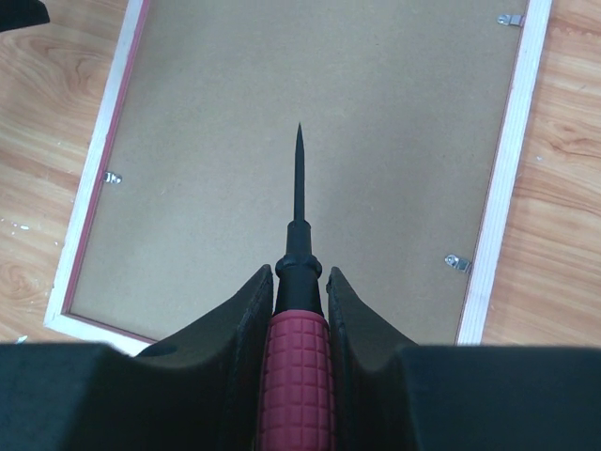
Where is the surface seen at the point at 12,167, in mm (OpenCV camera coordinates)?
(-269, -54, 387)

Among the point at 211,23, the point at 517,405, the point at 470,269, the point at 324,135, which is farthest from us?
the point at 211,23

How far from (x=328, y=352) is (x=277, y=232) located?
0.656 ft

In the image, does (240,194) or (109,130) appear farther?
(109,130)

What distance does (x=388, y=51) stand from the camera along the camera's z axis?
301 millimetres

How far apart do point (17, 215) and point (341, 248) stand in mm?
304

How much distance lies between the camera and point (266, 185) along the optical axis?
0.314 metres

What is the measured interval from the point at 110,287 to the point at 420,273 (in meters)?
0.249

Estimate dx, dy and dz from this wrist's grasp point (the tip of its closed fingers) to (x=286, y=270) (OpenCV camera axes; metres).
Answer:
(-0.005, -0.004, -0.014)

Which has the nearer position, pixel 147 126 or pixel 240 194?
pixel 240 194

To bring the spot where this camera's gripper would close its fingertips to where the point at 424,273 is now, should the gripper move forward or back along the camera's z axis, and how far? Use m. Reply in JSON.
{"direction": "forward", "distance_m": 0.136}

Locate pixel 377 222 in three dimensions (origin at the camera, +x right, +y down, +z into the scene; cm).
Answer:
(5.7, -0.2, 29.3)

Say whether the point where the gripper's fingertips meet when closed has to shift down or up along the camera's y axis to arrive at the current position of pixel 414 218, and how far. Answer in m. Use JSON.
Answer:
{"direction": "up", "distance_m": 0.024}

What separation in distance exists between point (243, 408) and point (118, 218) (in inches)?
11.56

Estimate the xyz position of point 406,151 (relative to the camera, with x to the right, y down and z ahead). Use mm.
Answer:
(78, -54, 292)

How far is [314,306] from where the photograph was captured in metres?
0.123

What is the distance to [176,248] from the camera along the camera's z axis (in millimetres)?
328

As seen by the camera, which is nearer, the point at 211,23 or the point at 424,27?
the point at 424,27

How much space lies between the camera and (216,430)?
68 millimetres

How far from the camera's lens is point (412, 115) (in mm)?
294

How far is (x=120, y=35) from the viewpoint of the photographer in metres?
0.360

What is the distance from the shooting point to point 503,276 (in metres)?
0.276

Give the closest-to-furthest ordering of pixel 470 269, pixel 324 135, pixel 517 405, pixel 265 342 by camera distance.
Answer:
1. pixel 517 405
2. pixel 265 342
3. pixel 470 269
4. pixel 324 135

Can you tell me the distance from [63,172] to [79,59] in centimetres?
10.4

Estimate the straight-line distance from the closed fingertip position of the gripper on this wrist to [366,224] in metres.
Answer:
0.155

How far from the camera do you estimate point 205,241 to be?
12.69 inches

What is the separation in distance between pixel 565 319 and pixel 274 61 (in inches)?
11.23
